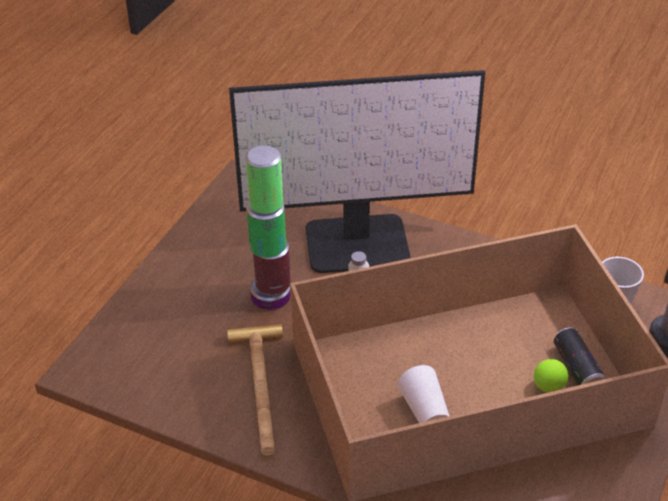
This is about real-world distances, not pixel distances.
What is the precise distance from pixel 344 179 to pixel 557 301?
0.514 m

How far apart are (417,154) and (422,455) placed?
67.2 centimetres

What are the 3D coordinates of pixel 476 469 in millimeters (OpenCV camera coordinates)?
(259, 398, 2038)

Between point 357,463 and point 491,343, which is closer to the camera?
point 357,463

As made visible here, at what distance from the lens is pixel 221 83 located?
4.325 meters

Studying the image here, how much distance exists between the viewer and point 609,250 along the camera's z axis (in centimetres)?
360.6

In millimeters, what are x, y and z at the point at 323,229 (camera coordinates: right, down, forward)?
(-23, -48, 2518)

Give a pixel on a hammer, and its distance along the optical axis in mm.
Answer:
(260,377), 2179 mm

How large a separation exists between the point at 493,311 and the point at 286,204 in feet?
1.609

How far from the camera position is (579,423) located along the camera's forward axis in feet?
6.671

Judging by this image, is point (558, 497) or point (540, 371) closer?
point (558, 497)

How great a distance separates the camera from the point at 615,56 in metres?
4.433

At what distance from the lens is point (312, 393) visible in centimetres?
216.0

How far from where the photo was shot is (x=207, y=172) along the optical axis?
3922 mm

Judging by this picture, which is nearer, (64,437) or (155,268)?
(155,268)

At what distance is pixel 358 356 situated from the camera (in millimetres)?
2246

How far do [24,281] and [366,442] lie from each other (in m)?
1.946

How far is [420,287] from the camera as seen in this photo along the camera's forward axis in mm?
2263
